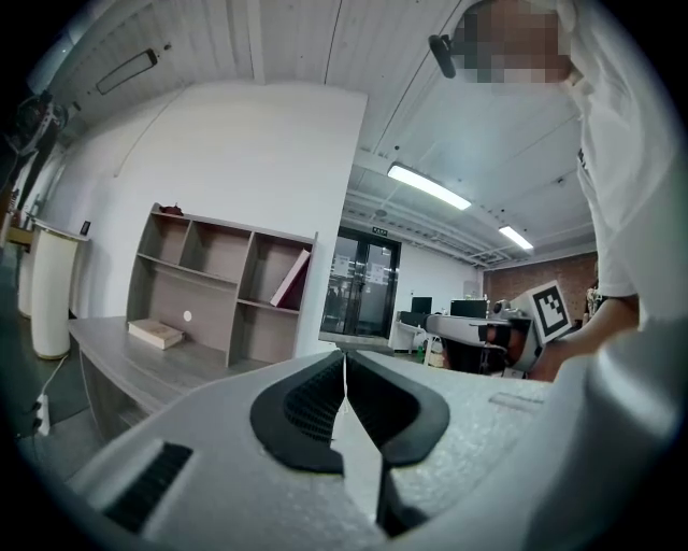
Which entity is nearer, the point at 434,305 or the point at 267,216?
the point at 267,216

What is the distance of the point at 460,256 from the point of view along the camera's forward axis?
375.8 centimetres

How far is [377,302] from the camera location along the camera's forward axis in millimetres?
3670

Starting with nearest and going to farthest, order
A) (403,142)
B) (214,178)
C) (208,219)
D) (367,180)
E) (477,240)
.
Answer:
1. (208,219)
2. (214,178)
3. (403,142)
4. (367,180)
5. (477,240)

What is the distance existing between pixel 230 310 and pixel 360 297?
3.115 m

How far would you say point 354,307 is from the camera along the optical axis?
3549 millimetres

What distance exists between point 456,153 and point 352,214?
2.221 m

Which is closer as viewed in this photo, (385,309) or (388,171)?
(388,171)

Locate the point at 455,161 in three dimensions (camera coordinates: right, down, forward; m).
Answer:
(1.369, -1.363, 1.523)

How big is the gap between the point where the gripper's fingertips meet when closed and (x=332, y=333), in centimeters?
352.6

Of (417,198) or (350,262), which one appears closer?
(417,198)

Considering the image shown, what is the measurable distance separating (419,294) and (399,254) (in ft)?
3.622

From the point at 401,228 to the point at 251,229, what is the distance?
11.534ft

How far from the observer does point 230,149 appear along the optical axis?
2.342 feet

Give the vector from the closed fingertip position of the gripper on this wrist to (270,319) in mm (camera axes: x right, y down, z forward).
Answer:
(-343, 159, 579)

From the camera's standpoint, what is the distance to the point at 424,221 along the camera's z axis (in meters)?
2.876

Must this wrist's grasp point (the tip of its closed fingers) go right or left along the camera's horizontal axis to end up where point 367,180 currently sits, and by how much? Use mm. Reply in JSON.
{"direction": "right", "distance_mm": 350}

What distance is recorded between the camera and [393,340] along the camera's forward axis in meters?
3.376

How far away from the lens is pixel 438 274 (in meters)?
3.924

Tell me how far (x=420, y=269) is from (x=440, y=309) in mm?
1193

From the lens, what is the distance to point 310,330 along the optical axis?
0.710m

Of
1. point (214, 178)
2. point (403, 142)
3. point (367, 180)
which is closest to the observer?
point (214, 178)

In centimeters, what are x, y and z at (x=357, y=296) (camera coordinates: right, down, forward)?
(30.9, 53.1, 359.0)

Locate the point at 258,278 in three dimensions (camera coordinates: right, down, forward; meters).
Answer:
(-0.390, 0.025, 0.692)

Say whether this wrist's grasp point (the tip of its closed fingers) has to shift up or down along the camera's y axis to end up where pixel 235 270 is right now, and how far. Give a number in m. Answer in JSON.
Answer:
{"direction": "up", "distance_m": 0.064}

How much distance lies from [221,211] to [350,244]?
10.229 ft

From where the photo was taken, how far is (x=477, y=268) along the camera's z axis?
14.127 feet
